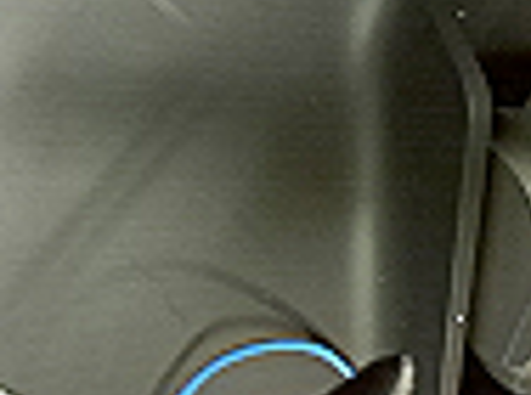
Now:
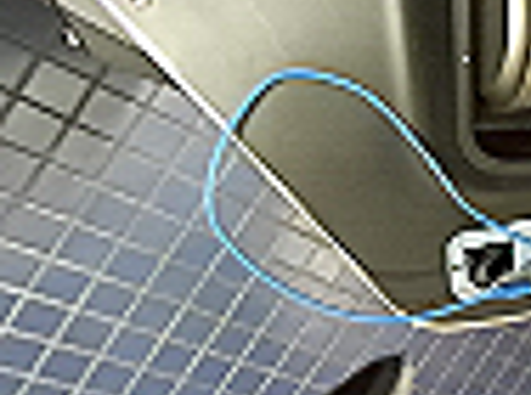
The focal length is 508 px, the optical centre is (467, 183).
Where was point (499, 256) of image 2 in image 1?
out of view
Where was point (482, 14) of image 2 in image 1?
[491, 266]
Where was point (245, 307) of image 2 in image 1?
out of view
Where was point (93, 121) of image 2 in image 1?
out of view
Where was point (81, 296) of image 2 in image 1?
out of view
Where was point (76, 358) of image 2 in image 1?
out of view
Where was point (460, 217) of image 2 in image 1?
out of view
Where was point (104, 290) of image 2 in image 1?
out of view
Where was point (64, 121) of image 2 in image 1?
out of view
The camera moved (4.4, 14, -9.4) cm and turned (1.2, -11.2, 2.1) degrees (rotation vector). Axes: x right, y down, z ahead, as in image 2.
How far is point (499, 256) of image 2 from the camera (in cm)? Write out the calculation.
In image 1: out of view, so can't triangulate
Depth by eye ≈ 39.7 cm
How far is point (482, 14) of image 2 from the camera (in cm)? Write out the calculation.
In image 1: (491, 266)
Lens distortion: small
Corrected for the turn = (491, 266) rotated by (-1.2, 11.2, -2.1) degrees = (596, 277)
Shift in y = 277 - 14 = 263 px
Pixels from centre = 277 - 183 = 94 px
Depth = (focal length * move down - pixels from centre * move ahead) / shift = (508 * 14 - 94 * (-9.4)) / 263 = (7112 - (-883.6)) / 263 = 7995.6 / 263 = 30.4 cm
